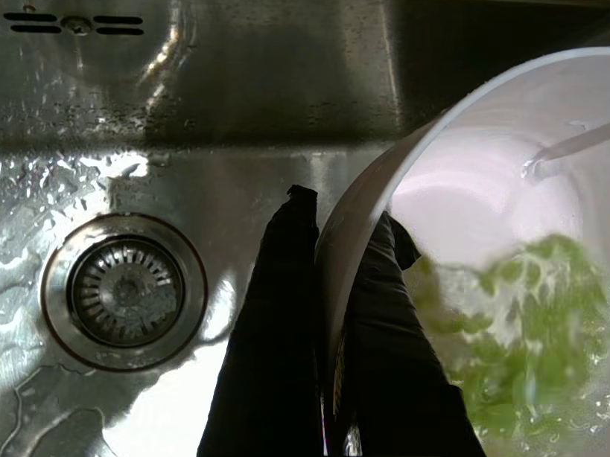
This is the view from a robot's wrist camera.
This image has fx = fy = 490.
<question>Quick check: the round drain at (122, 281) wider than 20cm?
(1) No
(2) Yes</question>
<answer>(1)</answer>
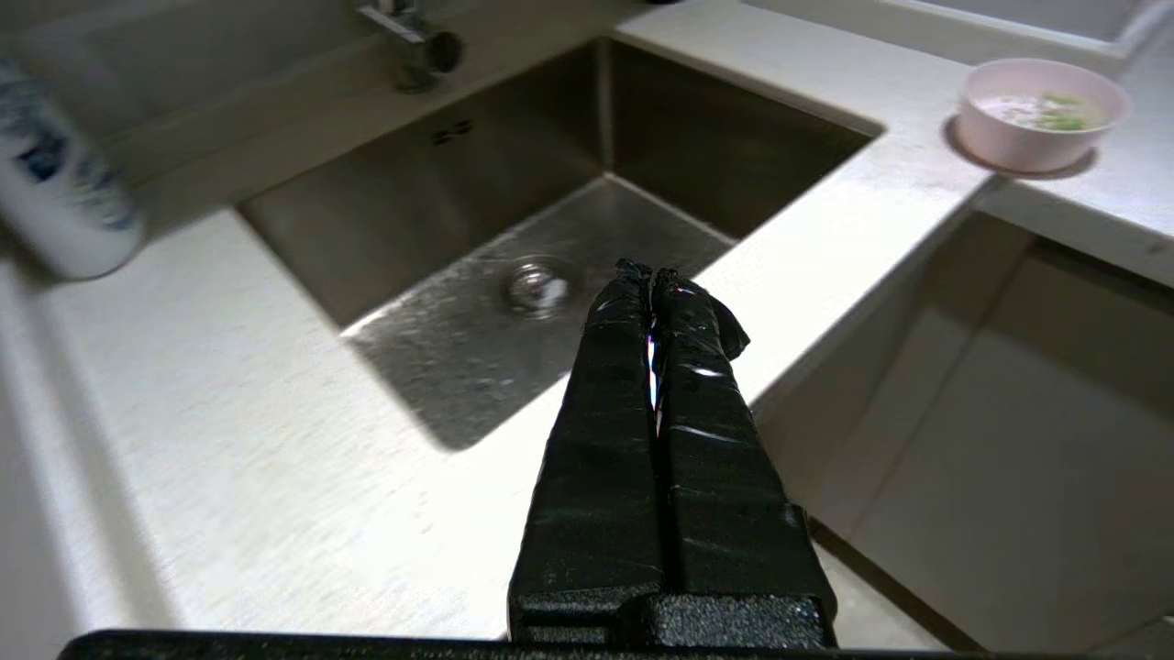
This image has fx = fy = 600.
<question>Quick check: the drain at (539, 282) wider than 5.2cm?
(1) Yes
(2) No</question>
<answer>(1)</answer>
